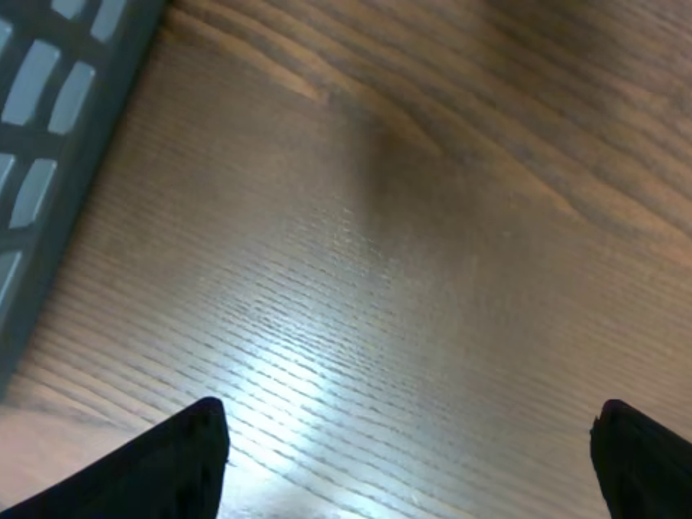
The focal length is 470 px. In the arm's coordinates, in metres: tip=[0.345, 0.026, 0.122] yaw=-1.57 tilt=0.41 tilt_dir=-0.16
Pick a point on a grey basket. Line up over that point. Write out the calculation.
Grey basket: pixel (43, 56)
Spot straight below the gripper: (385, 314)
Offset right in the picture ≈ -0.105 m
Offset up in the picture ≈ 0.092 m
Picture right, in the arm's axes = (cos(yaw), sin(yaw)) = (cos(-1.57), sin(-1.57)) = (0.001, -1.000)
Picture up, in the arm's axes = (-sin(yaw), cos(yaw)) = (1.000, 0.001)
Move = offset right * picture right + offset up * picture up = -0.105 * (0.001, -1.000) + 0.092 * (1.000, 0.001) = (0.092, 0.105) m
New position = tip + move = (0.345, 0.026) + (0.092, 0.105) = (0.437, 0.131) m
Distance to move = sqrt(0.092^2 + 0.105^2) = 0.140 m
Lined up already (within 0.02 m)? 0.140 >= 0.02, so no
